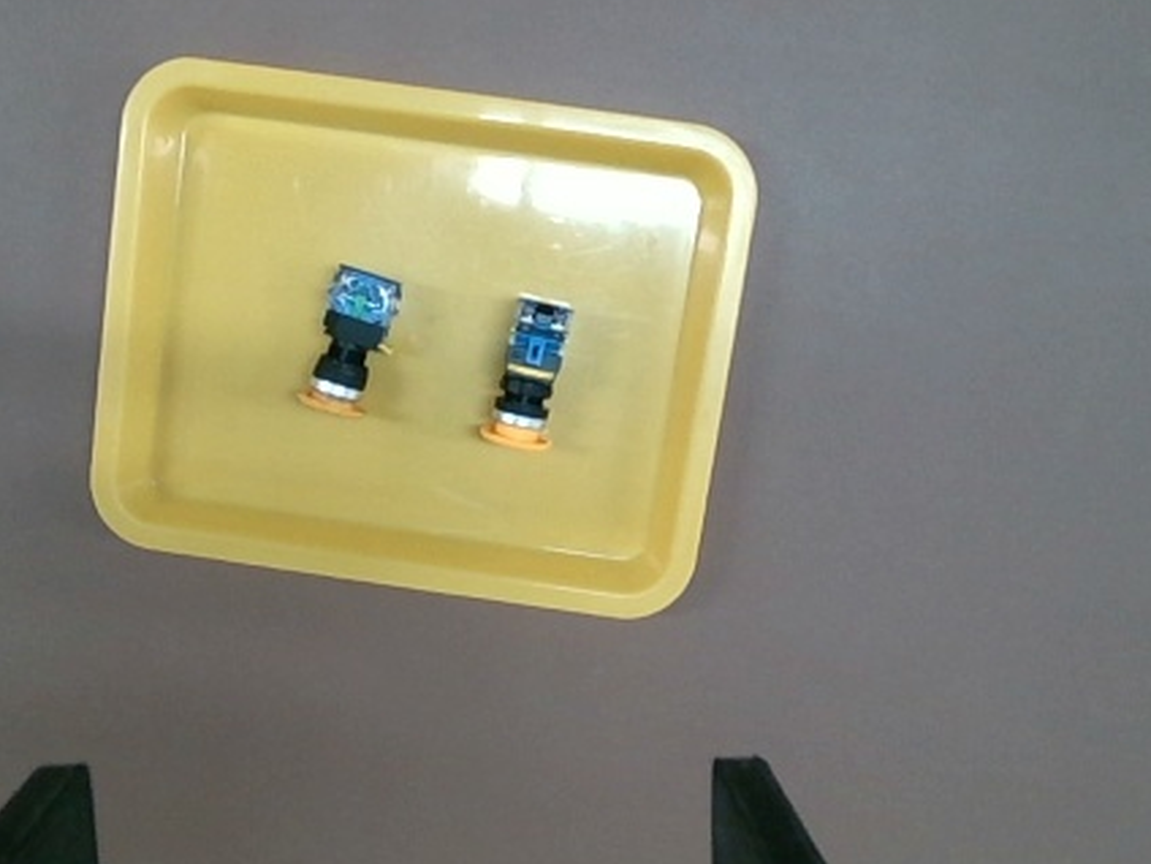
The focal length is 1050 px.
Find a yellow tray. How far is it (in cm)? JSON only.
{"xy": [264, 180], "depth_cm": 57.6}
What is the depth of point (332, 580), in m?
0.601
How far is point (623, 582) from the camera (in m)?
0.579
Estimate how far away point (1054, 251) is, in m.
0.558
